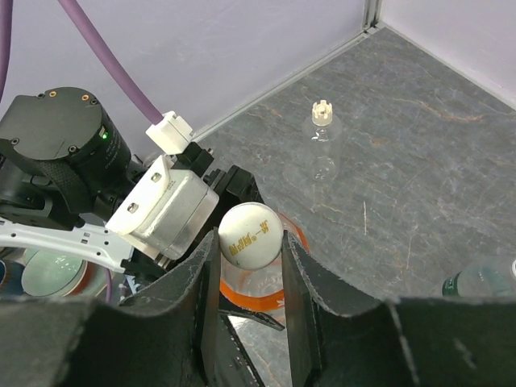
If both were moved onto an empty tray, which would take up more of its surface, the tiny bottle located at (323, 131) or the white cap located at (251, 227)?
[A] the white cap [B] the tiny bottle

[B] the tiny bottle

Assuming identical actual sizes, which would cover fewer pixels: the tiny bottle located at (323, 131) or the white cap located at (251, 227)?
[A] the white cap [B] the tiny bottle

[B] the tiny bottle

